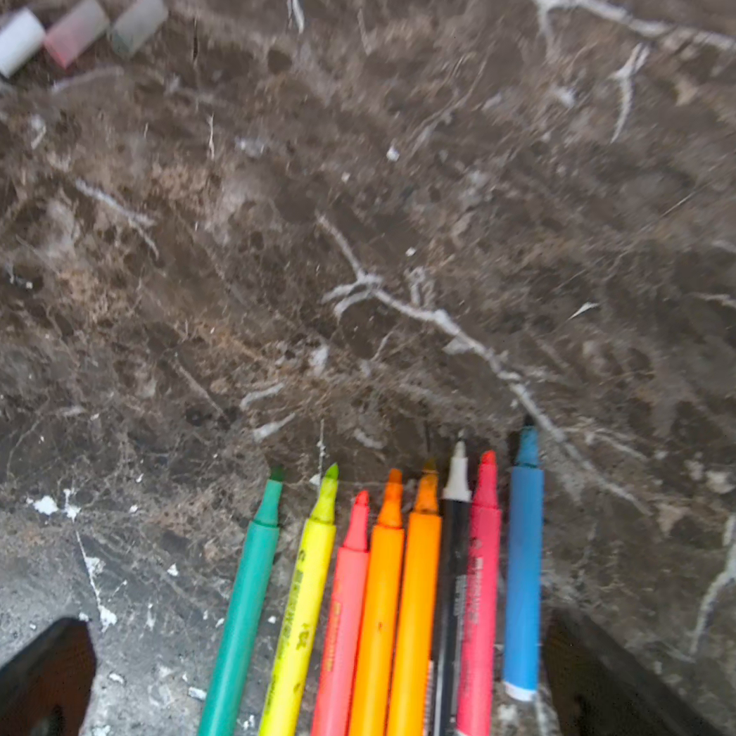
- the yellow pen @ (317, 535) separation from fingertips: 13 cm
- the red-pink pen @ (350, 568) z distance from camera: 22 cm
- gripper approach offset of the blue pen @ (528, 480): 13 cm
- TCP to the green pen @ (261, 538) along tool axis: 10 cm
- the pink pen @ (486, 518) lateral offset from jaws: right by 8 cm
- the green pen @ (261, 538) offset left or right of the jaws: left by 3 cm
